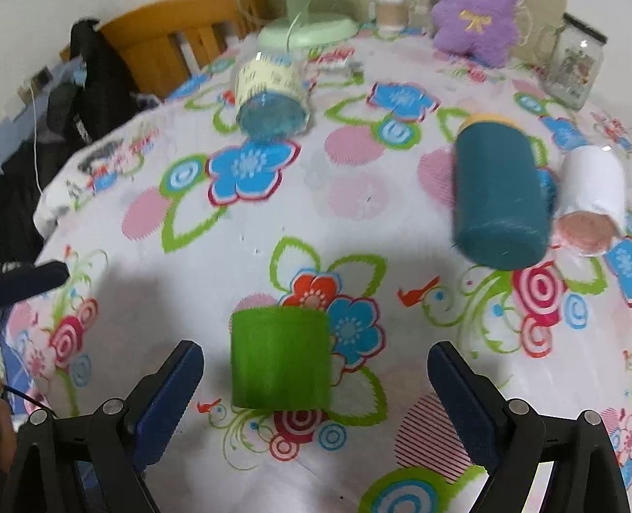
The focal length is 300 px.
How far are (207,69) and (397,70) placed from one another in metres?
0.290

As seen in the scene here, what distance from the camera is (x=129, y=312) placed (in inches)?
7.61

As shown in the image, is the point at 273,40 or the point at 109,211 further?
the point at 273,40

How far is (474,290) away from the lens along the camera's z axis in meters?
0.173

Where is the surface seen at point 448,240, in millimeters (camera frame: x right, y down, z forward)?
(92, -12, 193)

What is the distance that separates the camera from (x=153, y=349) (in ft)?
0.582

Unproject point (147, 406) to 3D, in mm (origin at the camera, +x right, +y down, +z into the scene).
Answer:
(-48, 43, 67)

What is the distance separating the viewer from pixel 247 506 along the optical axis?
0.406 ft

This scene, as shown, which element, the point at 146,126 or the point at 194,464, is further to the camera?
the point at 146,126

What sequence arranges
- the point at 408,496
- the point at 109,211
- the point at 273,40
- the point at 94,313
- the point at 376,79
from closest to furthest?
1. the point at 408,496
2. the point at 94,313
3. the point at 109,211
4. the point at 376,79
5. the point at 273,40

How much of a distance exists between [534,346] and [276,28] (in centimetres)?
55.0

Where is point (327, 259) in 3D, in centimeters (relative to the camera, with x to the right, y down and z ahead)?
(0.8, 0.2, 19.6)

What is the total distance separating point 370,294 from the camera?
0.594 feet

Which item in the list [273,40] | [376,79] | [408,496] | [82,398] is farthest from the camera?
[273,40]

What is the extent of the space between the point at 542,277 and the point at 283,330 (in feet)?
0.604

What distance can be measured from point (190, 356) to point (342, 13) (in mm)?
610

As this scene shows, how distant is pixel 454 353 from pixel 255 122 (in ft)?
0.746

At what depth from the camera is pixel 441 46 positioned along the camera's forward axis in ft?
1.108

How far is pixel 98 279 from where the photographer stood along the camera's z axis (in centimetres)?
21.2

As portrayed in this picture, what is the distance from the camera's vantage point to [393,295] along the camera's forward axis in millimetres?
179

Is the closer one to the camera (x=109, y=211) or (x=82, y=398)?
(x=82, y=398)

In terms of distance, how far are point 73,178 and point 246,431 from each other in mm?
538

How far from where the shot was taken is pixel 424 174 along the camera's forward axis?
0.731ft
